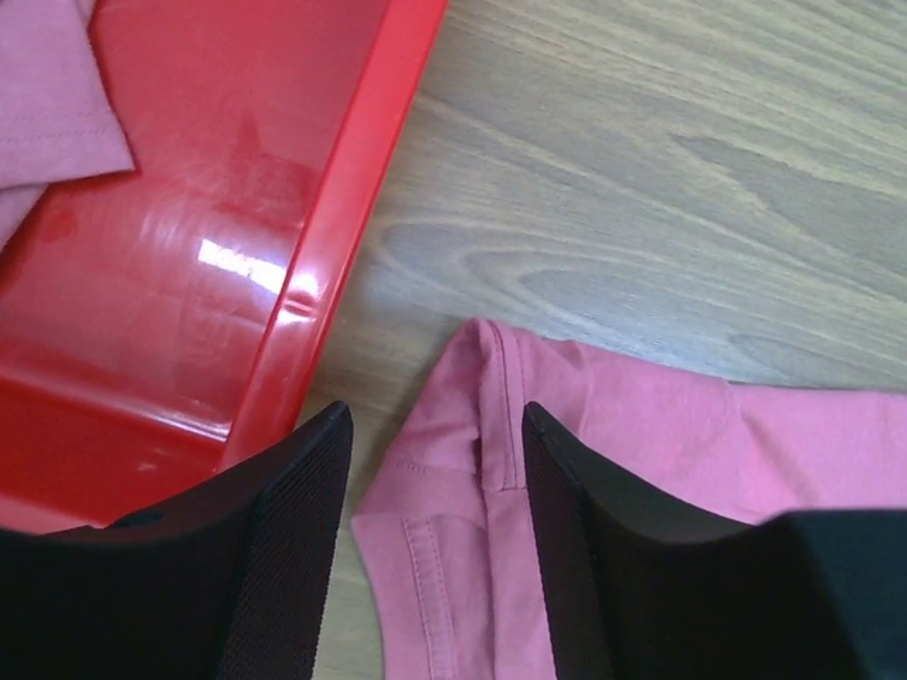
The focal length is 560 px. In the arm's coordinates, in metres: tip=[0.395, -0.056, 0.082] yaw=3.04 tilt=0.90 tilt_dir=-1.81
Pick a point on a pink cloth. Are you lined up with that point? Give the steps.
Pink cloth: pixel (442, 523)
Spot straight below the gripper: (413, 399)
Offset right in the picture ≈ 0.012 m
Offset up in the picture ≈ -0.048 m
Picture right, in the arm's axes = (cos(yaw), sin(yaw)) = (cos(3.04), sin(3.04)) = (-0.995, 0.101)
Picture up, in the arm's axes = (-sin(yaw), cos(yaw)) = (-0.101, -0.995)
Move = offset right · picture right + offset up · picture up = 0.012 · (-0.995, 0.101) + (-0.048) · (-0.101, -0.995) = (-0.007, 0.049) m
Goal = tip + move = (0.395, -0.056) + (-0.007, 0.049) = (0.388, -0.007) m
Length of the move = √((-0.007)² + 0.049²) = 0.049 m
Lined up (within 0.02 m)? 0.049 ≥ 0.02, so no
